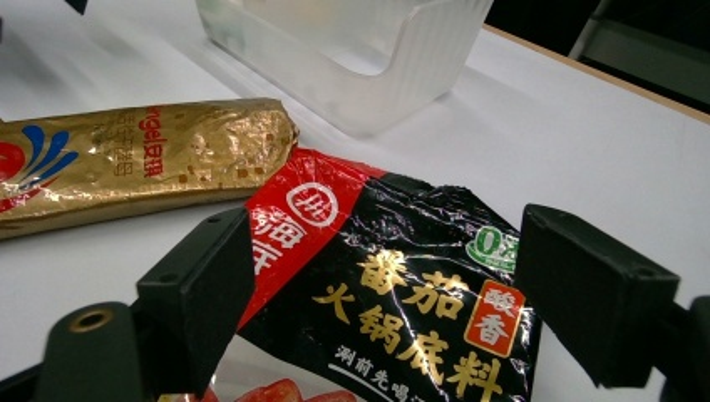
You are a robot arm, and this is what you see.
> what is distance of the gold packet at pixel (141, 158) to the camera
Roughly 193mm.
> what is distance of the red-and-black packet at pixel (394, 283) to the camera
Roughly 159mm.
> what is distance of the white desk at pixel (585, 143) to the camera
Roughly 293mm.
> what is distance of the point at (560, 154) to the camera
Roughly 279mm.
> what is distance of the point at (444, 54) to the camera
Roughly 260mm.
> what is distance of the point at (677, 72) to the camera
Roughly 1326mm.
